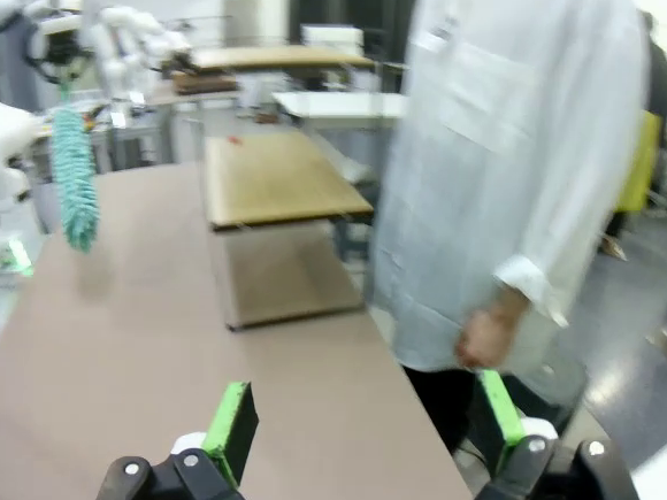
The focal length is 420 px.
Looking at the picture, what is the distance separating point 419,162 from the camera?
63.4cm

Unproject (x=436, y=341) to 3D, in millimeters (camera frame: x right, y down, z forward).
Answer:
(179, 159, 693)

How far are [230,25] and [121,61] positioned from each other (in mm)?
4190

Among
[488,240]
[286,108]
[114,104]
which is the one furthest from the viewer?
[114,104]

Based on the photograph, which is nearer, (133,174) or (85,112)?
(133,174)

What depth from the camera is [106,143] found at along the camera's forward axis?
2.129m

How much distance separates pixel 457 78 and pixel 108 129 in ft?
7.213

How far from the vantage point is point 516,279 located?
1.783 ft

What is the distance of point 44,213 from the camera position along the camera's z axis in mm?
2210

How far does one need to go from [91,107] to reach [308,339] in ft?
8.634

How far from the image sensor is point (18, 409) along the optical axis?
0.390 metres

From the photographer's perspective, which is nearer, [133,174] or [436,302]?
[436,302]

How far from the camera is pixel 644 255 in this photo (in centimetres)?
251.8

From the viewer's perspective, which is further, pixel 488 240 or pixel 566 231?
pixel 488 240

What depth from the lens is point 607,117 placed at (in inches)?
16.44

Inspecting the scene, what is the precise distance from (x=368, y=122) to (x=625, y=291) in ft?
6.090

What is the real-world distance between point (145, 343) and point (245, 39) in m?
6.454

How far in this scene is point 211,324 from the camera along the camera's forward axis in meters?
0.564

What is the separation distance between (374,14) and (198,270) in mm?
7350

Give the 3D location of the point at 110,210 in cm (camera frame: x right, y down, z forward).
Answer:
(-52.5, -9.6, 88.1)

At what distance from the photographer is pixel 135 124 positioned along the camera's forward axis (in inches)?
85.69

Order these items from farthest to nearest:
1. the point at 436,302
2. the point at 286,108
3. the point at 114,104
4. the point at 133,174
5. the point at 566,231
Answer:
the point at 114,104 > the point at 286,108 > the point at 133,174 > the point at 436,302 > the point at 566,231

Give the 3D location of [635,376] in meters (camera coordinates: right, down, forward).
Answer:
(1.408, 0.578, 1.507)
